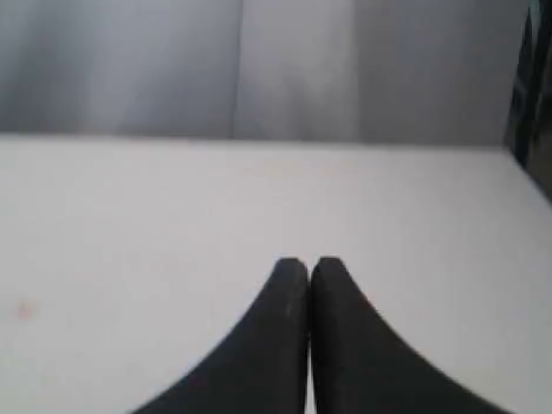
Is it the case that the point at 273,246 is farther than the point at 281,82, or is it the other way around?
the point at 281,82

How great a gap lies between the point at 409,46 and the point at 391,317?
19.23 inches

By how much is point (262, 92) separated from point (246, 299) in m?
0.451

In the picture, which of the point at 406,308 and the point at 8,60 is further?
the point at 8,60

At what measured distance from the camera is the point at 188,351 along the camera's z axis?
41.1 cm

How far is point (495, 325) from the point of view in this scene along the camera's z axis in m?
0.445

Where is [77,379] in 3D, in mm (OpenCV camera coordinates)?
(-127, 109, 389)

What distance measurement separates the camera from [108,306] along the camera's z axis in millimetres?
449

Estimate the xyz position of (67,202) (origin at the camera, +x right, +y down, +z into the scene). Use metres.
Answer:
(-0.201, -0.005, 0.576)

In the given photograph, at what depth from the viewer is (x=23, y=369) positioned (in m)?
0.395

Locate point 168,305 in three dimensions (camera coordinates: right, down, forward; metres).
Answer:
(-0.081, 0.074, 0.451)

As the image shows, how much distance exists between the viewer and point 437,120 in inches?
34.13

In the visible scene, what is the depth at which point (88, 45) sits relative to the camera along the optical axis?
859mm

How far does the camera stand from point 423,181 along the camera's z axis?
0.651 meters

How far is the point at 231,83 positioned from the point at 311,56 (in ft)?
0.456

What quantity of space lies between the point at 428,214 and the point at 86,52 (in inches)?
22.27

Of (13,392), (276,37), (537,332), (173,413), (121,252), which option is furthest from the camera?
(276,37)

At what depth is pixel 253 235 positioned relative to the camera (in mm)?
539

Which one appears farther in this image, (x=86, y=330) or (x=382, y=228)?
(x=382, y=228)

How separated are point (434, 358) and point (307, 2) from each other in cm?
52.9

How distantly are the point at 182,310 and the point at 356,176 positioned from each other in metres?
0.283

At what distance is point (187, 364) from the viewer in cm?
40.1

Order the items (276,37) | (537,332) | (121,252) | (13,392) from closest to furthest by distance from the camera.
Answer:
1. (13,392)
2. (537,332)
3. (121,252)
4. (276,37)
